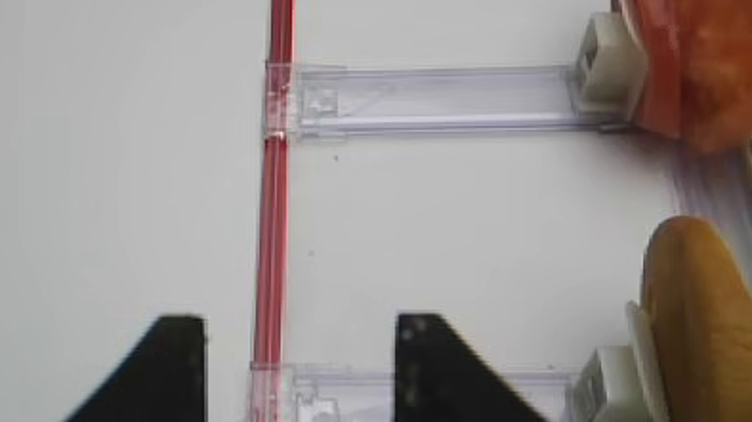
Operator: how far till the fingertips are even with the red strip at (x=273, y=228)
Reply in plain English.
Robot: In the pointing direction, the distance still to close between the jaws and the red strip at (x=273, y=228) is 23.9 centimetres.
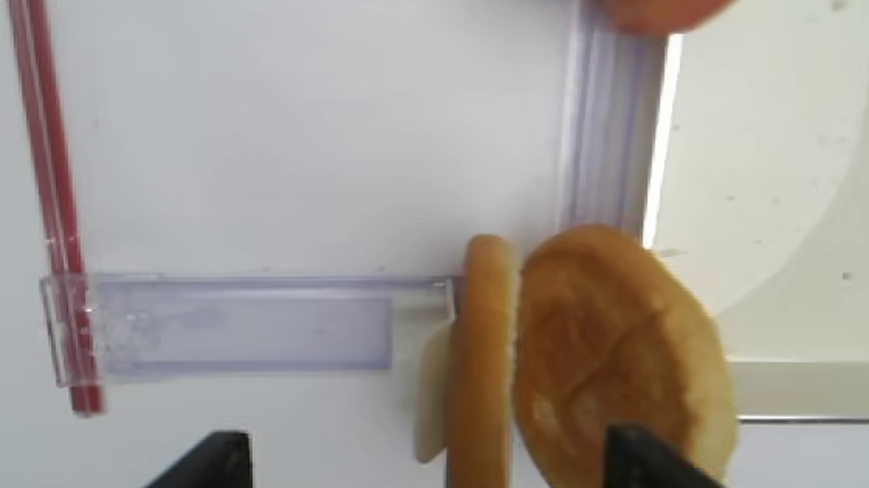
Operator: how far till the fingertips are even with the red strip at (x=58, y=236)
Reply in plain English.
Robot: In the pointing direction, the distance still to close between the jaws and the red strip at (x=58, y=236) is 14.0 centimetres.
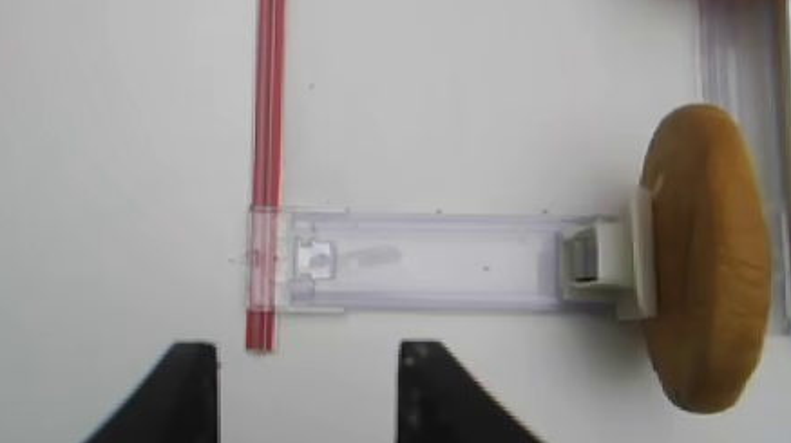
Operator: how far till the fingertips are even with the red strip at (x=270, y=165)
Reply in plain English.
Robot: In the pointing direction, the distance still to close between the jaws and the red strip at (x=270, y=165) is 21.4 centimetres.
